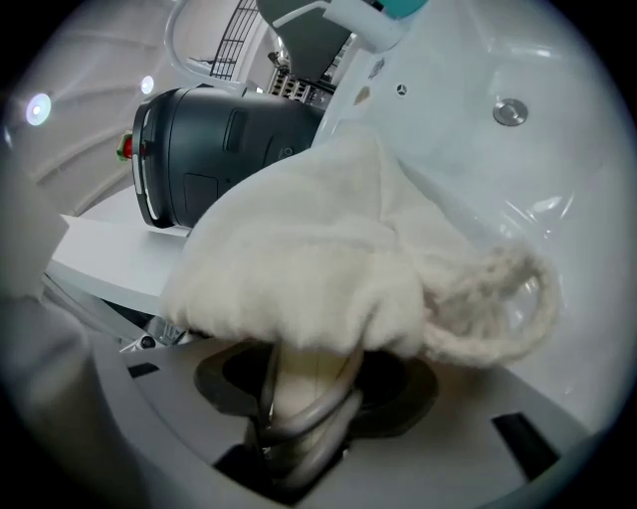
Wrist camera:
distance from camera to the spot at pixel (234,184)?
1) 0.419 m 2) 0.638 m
1) 0.419 m
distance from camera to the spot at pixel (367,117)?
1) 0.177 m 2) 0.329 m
1) 0.177 m
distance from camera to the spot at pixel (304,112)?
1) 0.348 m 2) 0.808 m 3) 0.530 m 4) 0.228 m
1) 0.348 m
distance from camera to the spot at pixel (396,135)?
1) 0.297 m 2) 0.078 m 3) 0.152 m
3) 0.152 m
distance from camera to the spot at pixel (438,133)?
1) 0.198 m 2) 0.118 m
2) 0.118 m
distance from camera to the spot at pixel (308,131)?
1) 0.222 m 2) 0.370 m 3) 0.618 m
2) 0.370 m
